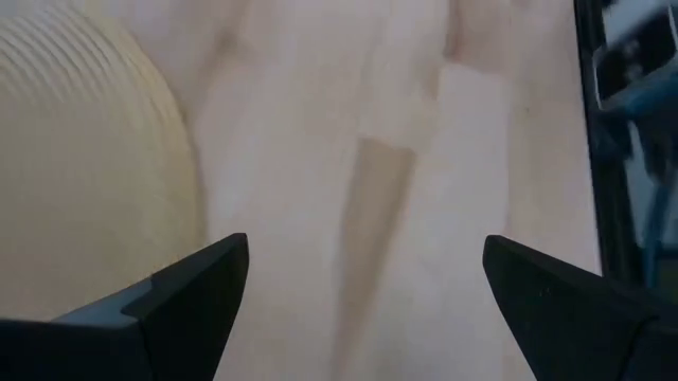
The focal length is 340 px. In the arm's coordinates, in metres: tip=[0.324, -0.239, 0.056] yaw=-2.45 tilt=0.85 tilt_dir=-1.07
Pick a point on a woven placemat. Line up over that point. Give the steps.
Woven placemat: at (86, 159)
Where the gripper would land: (340, 286)
Offset right in the image: about -0.118 m
Offset up in the image: about 0.051 m
Image right, in the arm's axes = (cos(yaw), sin(yaw)) = (cos(-2.45), sin(-2.45)) = (-0.770, -0.638)
Image up, in the arm's axes = (-sin(yaw), cos(yaw)) = (0.638, -0.770)
Move = offset right * image right + offset up * image up = -0.118 * (-0.770, -0.638) + 0.051 * (0.638, -0.770) = (0.123, 0.036) m
New position = tip + move = (0.324, -0.239) + (0.123, 0.036) = (0.447, -0.203) m
Length of the move = sqrt(0.123^2 + 0.036^2) = 0.128 m
Lined up before the move (within 0.02 m)? 0.128 >= 0.02, so no
